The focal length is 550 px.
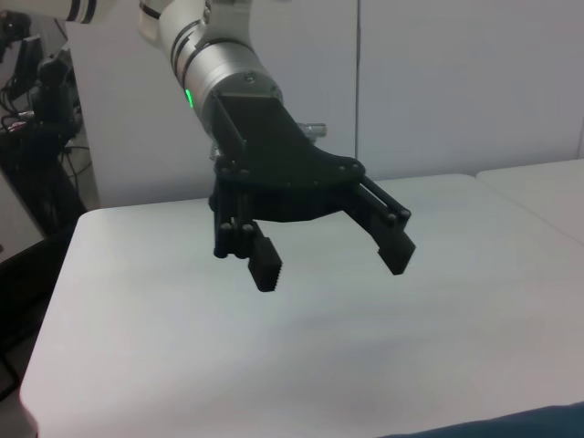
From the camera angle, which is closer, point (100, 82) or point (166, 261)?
point (166, 261)

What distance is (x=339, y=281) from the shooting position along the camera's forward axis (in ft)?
1.934

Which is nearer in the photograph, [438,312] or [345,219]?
[438,312]

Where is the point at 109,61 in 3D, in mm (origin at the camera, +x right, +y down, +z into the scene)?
(-254, -215, 750)

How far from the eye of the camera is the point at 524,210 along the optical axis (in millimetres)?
741

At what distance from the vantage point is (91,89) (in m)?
0.762

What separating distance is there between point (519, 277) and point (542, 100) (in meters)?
0.430

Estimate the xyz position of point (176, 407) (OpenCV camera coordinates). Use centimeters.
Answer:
(-9.3, 14.3, 42.9)

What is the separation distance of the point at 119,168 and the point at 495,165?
0.599 m

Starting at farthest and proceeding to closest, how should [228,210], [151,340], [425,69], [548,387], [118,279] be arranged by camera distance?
[425,69] → [118,279] → [151,340] → [548,387] → [228,210]

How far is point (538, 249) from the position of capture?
0.637 m

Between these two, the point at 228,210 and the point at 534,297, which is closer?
the point at 228,210

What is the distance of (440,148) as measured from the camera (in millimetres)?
893

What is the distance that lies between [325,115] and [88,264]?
0.401 metres

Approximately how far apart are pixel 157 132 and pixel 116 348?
1.273ft

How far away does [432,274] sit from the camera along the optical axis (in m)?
0.594

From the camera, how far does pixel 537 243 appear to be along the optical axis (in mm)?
652

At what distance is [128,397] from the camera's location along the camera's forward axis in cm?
44.3

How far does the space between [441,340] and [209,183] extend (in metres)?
0.473

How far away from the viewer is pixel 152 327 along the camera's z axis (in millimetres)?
530

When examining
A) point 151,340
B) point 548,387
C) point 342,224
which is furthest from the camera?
point 342,224

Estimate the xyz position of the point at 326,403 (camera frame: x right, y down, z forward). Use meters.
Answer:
(0.022, 0.139, 0.424)

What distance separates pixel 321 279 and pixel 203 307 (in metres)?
0.129
